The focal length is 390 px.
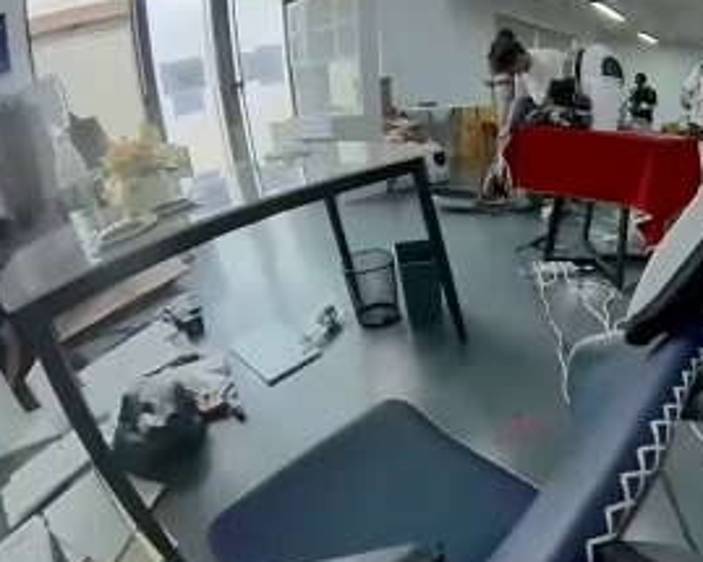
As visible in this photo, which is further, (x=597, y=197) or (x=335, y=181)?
(x=597, y=197)

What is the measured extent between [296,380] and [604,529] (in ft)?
5.049

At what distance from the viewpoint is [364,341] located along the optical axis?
169.8cm

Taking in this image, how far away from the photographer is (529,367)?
1.308 metres

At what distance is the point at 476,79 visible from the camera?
548.4cm

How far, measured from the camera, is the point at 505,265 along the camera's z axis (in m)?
2.135

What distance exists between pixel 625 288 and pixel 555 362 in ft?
2.404

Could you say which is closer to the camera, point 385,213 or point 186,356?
point 186,356

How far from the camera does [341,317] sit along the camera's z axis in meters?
1.891

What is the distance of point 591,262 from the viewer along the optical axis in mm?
1903

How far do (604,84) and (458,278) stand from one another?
121.9cm

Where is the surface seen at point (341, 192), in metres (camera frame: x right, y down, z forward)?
(-0.030, -0.219, 1.029)

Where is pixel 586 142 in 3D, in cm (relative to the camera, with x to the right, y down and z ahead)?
(94.9, -64.3, 147.4)

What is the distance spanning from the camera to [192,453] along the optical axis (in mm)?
1323

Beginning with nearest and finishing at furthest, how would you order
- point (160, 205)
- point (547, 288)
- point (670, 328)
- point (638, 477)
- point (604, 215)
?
point (638, 477) → point (670, 328) → point (160, 205) → point (547, 288) → point (604, 215)

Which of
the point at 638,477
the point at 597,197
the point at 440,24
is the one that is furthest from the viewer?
the point at 440,24

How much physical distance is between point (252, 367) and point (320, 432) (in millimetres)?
513

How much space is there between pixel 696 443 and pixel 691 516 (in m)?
0.282

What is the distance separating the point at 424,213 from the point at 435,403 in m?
0.640

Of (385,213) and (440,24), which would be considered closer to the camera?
(385,213)

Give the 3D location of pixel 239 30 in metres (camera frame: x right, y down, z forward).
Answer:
(-1.297, -2.546, 4.093)

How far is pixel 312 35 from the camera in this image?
380.6cm

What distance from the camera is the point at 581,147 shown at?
149.9 cm
